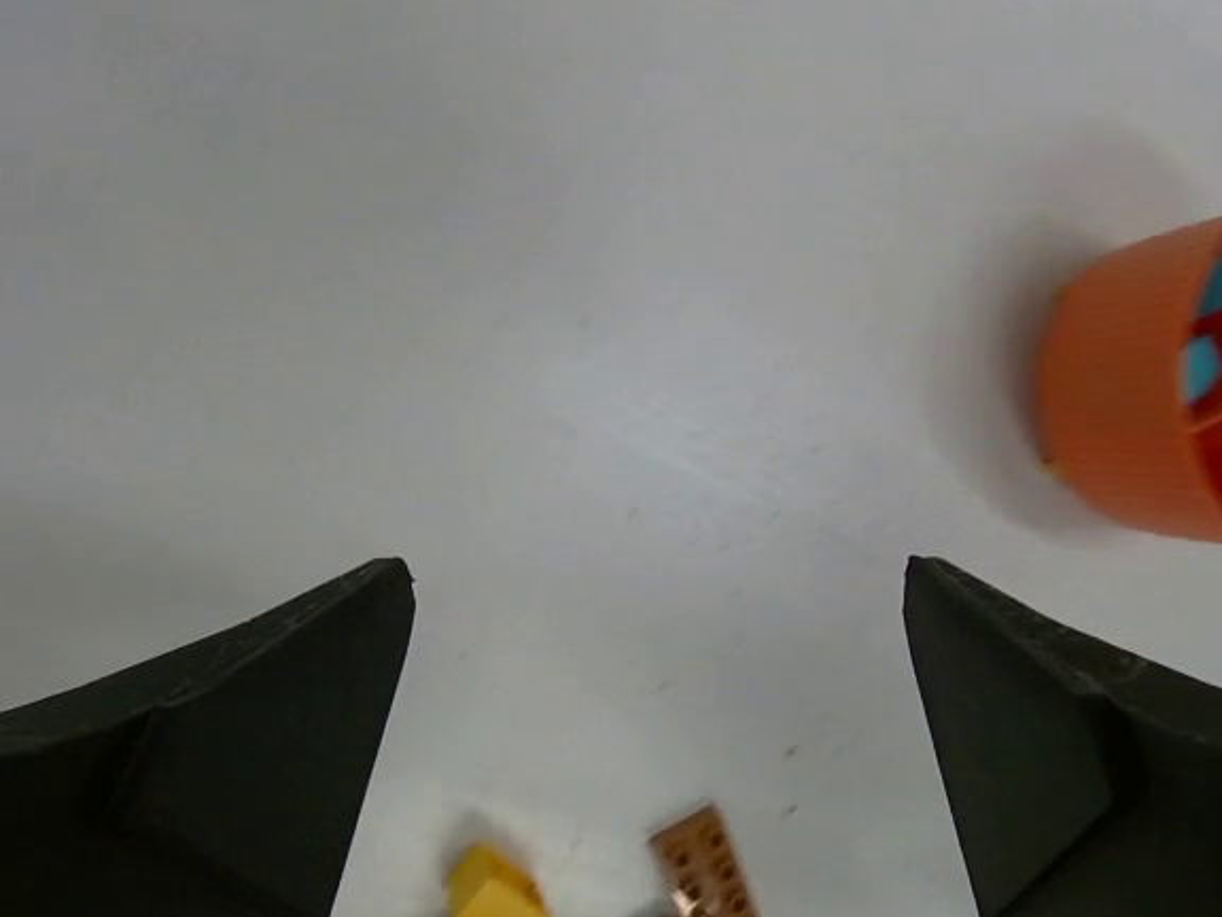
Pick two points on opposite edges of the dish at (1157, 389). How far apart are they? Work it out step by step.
True size ~ 13.4 cm
Edge pixels: (1193, 226), (1193, 538)
Size in pixels = 538 - 226 = 312 px
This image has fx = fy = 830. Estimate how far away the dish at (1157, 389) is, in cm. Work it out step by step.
Depth = focal length * true size / size in pixels = 830 * 13.4 / 312 = 35.6 cm
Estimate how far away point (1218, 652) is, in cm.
47.2
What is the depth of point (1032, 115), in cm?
41.3
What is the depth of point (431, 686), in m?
0.315
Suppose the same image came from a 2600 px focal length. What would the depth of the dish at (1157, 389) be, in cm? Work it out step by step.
Depth = focal length * true size / size in pixels = 2600 * 13.4 / 312 = 111.7 cm
